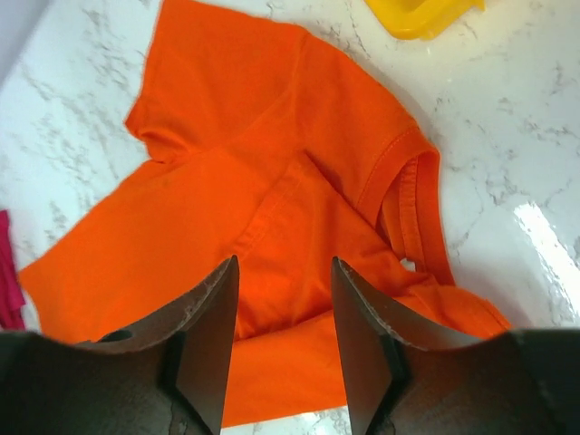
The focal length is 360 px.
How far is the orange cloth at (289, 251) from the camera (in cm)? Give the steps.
Real size: about 27.7 cm
Endpoints: (231, 363), (378, 84)
Apparent size = sqrt((378 - 231)^2 + (363 - 84)^2) = 315 px
Depth = focal length * real size / apparent size = 360 * 27.7 / 315 = 31.7 cm
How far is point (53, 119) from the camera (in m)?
0.49
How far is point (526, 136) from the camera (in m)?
0.22
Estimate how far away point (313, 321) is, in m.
0.28
